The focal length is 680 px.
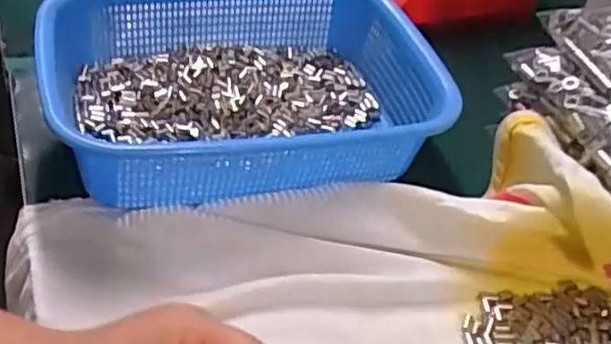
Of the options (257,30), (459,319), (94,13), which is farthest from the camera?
(257,30)

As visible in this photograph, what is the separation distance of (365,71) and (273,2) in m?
0.101

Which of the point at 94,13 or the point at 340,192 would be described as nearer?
the point at 340,192

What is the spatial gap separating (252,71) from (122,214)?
0.577ft

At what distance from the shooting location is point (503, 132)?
0.484 metres

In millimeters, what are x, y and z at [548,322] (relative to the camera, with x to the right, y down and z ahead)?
(153, 95, 443)

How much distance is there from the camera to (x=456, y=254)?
1.515ft

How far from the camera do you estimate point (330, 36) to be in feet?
1.957

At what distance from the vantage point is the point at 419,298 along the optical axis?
1.471 feet

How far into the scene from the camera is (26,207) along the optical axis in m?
0.443

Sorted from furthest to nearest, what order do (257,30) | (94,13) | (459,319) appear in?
(257,30) → (94,13) → (459,319)

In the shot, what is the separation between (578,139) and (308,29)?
0.244m

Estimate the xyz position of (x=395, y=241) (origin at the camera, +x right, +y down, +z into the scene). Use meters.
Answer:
(0.060, 0.047, 0.459)

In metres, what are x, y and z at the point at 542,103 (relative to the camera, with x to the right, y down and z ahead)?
(0.170, -0.049, 0.507)

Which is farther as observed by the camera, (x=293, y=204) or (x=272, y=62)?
(x=272, y=62)

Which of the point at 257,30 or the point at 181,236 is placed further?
the point at 257,30

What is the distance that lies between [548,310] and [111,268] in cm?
28.3

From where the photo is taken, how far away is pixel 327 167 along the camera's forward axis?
0.455 meters

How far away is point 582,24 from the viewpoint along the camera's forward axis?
48.2 cm

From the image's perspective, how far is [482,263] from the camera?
46.6 cm

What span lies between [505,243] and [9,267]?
1.078 feet

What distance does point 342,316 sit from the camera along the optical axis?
0.428 meters

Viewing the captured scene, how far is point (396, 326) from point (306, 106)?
0.199m
